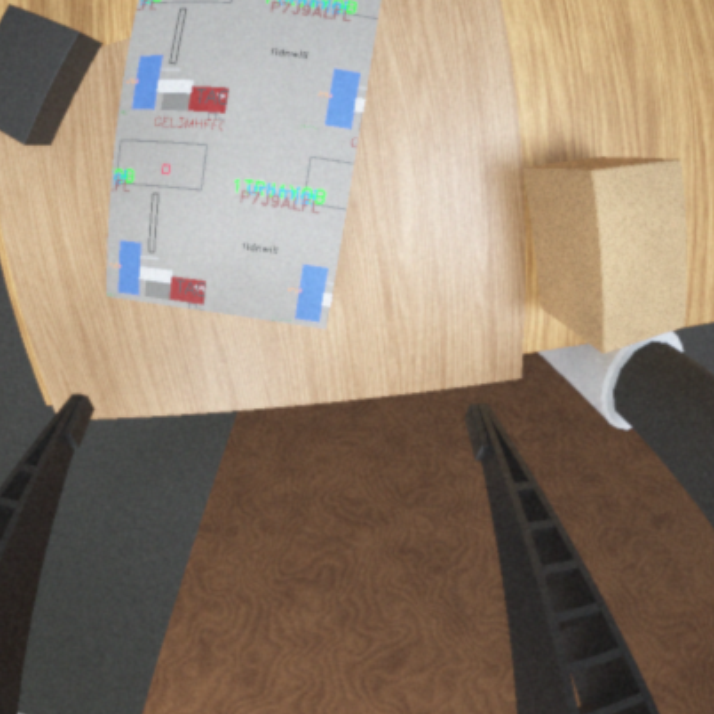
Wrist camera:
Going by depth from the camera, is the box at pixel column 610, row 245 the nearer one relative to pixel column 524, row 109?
yes
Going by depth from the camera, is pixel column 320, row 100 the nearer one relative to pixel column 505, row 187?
yes
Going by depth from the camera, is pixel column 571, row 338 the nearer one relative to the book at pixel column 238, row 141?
no
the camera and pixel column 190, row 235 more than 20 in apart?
no
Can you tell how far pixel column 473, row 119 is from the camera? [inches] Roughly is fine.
9
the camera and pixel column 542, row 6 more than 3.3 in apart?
yes
